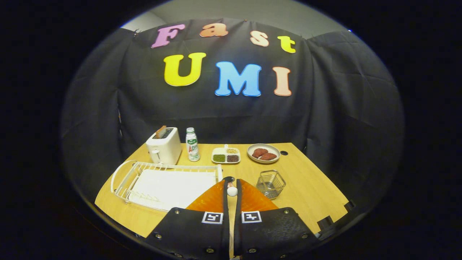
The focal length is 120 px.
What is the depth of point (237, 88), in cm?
82.0
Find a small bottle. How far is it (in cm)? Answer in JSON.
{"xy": [191, 138], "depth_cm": 52.6}
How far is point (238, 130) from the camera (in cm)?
92.5
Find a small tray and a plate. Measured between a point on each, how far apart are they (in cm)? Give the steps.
Small tray: pixel (222, 150), depth: about 68.3 cm
Plate: pixel (271, 149), depth: about 70.3 cm
Gap across the image: about 30.5 cm
Depth gap = 70.3 - 68.3 = 2.0 cm
Straight-line distance = sqrt(gap across the image^2 + depth gap^2) = sqrt(30.5^2 + 2.0^2) = 30.6 cm
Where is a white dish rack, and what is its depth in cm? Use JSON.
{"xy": [159, 186], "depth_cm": 36.7}
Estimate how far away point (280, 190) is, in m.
0.33
